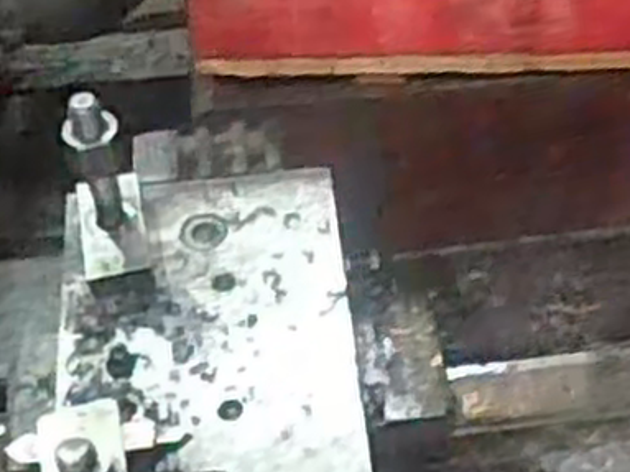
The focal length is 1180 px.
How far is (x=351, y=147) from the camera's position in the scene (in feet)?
2.04

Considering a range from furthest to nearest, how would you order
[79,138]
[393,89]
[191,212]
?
[393,89]
[191,212]
[79,138]

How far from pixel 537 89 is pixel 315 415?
0.25m

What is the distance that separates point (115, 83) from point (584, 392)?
47.2 centimetres

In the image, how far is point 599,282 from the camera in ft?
2.38

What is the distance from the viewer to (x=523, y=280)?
73.9 cm

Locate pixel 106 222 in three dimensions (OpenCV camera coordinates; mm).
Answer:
(-83, -6, 491)

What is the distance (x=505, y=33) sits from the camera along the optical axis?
571 millimetres

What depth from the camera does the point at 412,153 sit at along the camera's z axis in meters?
0.64

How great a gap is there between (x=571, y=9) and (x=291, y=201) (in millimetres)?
174

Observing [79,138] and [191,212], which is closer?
[79,138]

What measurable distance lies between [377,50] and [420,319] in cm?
12.9

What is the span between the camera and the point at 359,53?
56.7 centimetres

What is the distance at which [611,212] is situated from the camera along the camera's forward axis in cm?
71.2

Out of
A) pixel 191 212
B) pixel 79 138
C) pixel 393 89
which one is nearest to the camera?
pixel 79 138

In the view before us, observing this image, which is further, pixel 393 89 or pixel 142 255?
pixel 393 89

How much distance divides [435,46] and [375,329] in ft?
0.45

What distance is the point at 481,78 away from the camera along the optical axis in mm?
597

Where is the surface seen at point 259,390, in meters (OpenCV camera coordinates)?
(-0.020, 0.058, 0.461)

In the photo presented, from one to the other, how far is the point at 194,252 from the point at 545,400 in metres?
0.17

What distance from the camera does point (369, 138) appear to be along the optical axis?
2.032 feet

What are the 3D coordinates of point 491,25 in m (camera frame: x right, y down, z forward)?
(0.085, -0.102, 0.563)

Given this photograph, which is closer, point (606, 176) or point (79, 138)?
point (79, 138)
